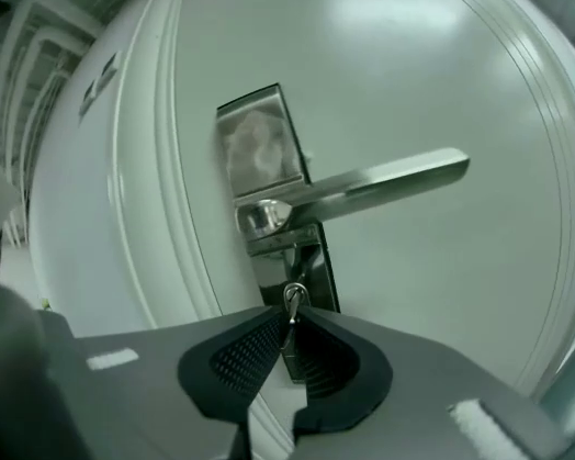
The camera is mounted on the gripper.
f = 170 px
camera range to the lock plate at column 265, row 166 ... 0.135 m
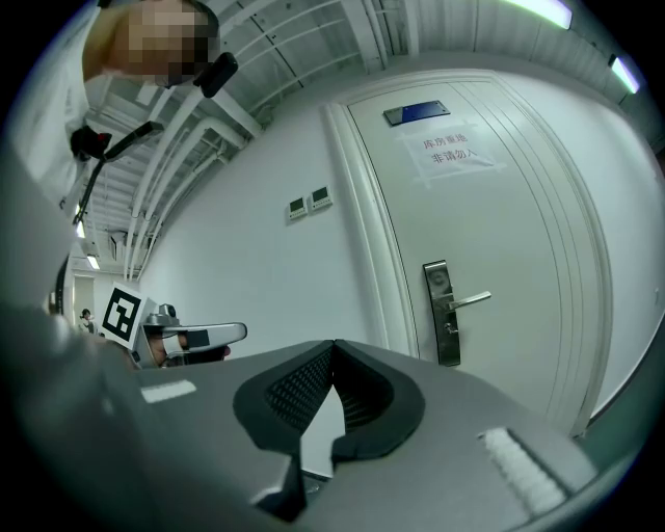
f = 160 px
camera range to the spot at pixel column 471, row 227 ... 0.390 m
